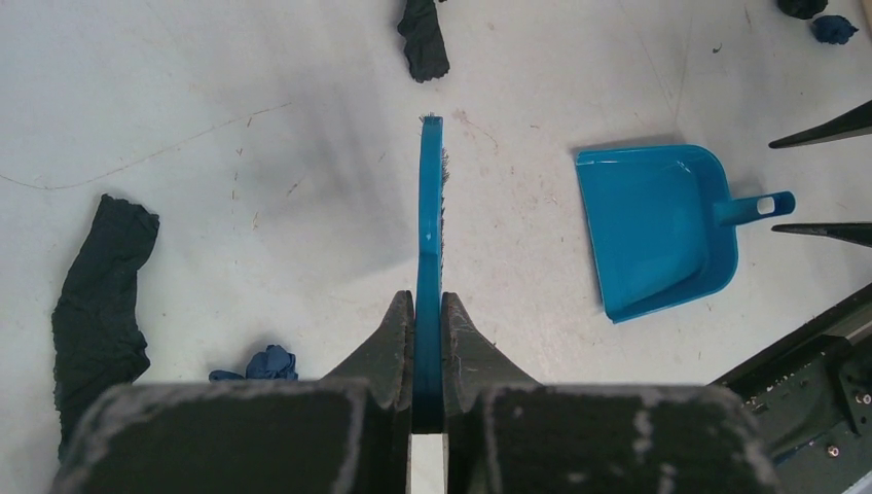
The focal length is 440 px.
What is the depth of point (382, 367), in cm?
8.3
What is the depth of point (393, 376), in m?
0.08
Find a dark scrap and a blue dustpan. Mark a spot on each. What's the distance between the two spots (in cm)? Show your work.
Dark scrap: pixel (419, 30), depth ≈ 29.0 cm
Blue dustpan: pixel (664, 213), depth ≈ 34.7 cm
Gap across the image ≈ 22.4 cm
Depth gap = 34.7 - 29.0 = 5.7 cm
Distance = sqrt(gap across the image^2 + depth gap^2) = sqrt(22.4^2 + 5.7^2) = 23.1 cm
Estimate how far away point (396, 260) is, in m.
0.29
